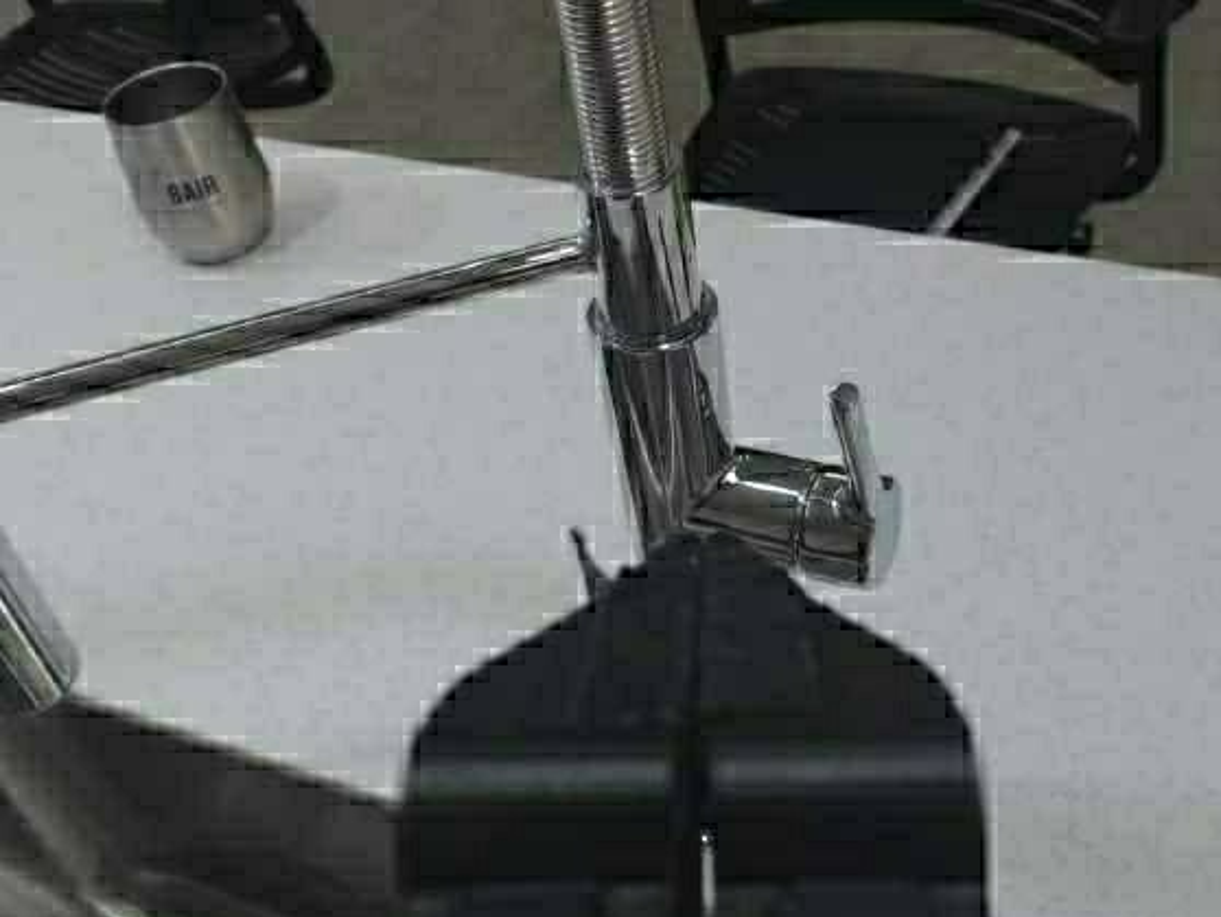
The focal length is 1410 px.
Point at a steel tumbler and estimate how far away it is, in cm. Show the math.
Pixel: (193, 163)
Edges: (130, 190), (252, 136)
Size in the image = √((252 - 130)² + (190 - 136)²) = 133 px
True size ≈ 8.2 cm
Distance from the camera = focal length · true size / size in the image = 1410 · 8.2 / 133 = 86.9 cm
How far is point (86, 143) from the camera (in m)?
1.080
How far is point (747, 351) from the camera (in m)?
0.825
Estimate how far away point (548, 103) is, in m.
2.806
